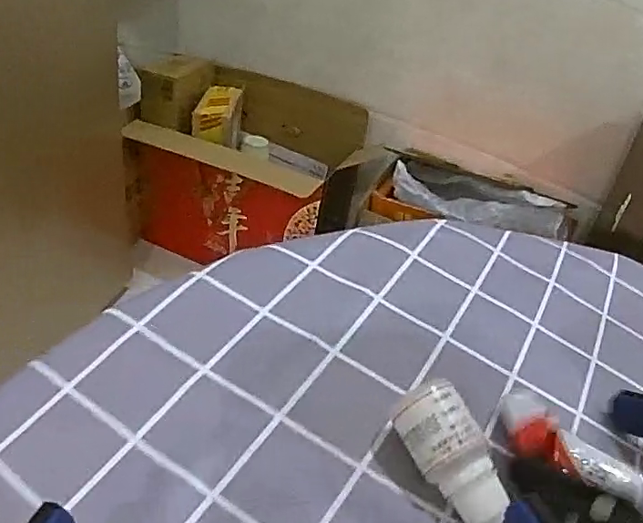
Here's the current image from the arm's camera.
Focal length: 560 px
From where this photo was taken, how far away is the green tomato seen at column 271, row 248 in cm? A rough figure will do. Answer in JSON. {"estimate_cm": null}
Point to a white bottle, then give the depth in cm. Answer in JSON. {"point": [449, 450], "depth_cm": 16}
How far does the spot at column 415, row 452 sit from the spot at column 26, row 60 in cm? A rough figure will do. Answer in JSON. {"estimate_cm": 76}
